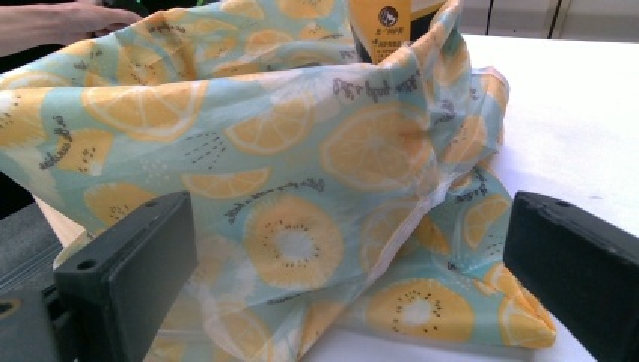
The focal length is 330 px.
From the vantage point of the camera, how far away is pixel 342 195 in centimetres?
12.9

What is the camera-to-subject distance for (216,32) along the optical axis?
0.266 meters

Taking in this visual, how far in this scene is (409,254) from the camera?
0.172 m

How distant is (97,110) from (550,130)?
308mm

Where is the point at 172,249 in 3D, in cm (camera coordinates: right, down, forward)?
(-3.4, 1.6, 7.5)

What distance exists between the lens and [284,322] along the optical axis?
14.0cm

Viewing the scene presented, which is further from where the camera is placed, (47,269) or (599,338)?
(47,269)

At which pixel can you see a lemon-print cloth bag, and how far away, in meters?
(302, 165), 0.121 meters

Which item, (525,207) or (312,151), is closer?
(525,207)

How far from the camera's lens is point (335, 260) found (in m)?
0.134

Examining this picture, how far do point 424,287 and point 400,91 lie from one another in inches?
3.77

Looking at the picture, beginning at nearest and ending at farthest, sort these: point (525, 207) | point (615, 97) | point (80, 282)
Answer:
point (80, 282) → point (525, 207) → point (615, 97)

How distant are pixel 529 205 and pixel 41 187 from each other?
17.0 centimetres

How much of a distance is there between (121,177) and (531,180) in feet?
0.817

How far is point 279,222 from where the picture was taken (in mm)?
130

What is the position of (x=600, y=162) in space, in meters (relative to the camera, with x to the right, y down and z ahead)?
(0.201, -0.013, 0.232)

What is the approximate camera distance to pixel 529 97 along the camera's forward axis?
0.306 m

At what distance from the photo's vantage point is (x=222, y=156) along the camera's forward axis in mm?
118
